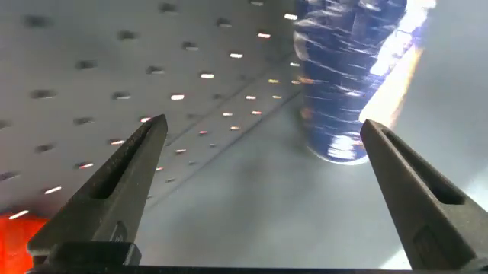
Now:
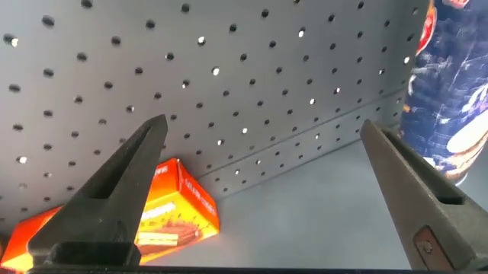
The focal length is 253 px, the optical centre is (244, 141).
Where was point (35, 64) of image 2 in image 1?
out of view
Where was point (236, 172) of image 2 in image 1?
hidden
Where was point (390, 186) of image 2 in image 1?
on the gripper
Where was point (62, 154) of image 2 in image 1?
out of view
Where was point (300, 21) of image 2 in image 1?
out of view
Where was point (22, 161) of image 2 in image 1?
out of view
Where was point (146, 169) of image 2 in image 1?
on the gripper
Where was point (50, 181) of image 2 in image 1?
out of view
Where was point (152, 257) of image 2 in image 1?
out of view
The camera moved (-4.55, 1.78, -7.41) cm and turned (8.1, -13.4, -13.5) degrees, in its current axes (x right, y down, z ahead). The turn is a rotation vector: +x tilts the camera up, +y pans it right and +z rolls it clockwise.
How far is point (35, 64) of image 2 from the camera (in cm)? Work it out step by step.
Same point in image 1: out of view, so can't triangulate
Depth by eye: about 15.2 cm
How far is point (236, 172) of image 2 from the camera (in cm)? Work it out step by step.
Same point in image 1: hidden, so can't triangulate
Depth by eye: about 27.5 cm
